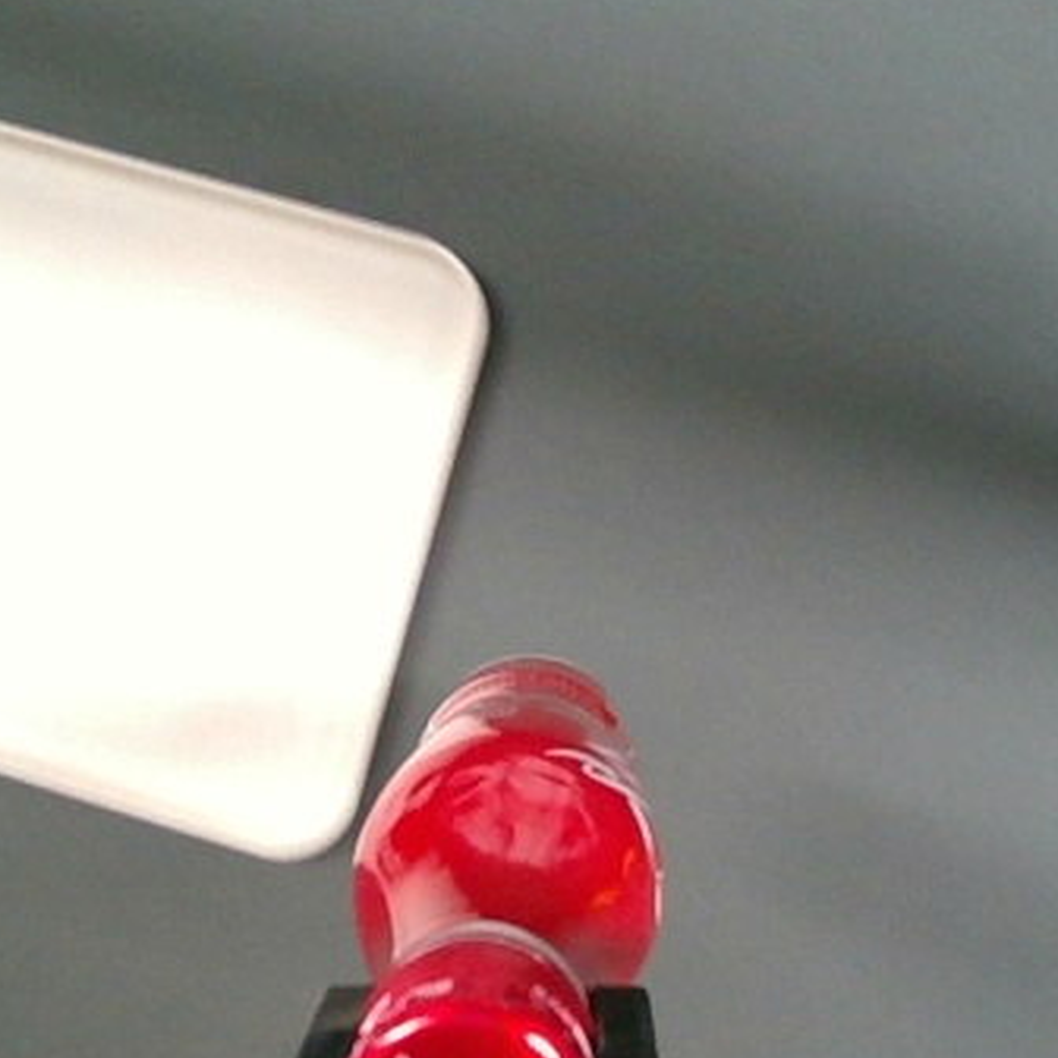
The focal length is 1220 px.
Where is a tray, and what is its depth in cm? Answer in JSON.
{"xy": [105, 423], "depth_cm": 51.0}
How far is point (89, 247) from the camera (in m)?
0.505
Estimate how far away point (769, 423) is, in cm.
49.5
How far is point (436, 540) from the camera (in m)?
0.506
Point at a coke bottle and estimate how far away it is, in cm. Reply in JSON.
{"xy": [505, 858], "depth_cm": 17.5}
